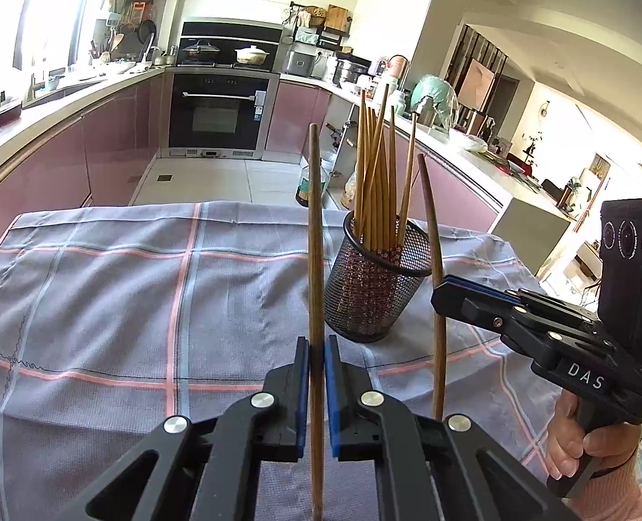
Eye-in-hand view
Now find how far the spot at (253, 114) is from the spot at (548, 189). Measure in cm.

Approx. 305.9 centimetres

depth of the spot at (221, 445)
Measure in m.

Approx. 0.057 metres

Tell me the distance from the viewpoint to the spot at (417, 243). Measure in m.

Approx. 0.261 metres

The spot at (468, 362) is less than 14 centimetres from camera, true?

No

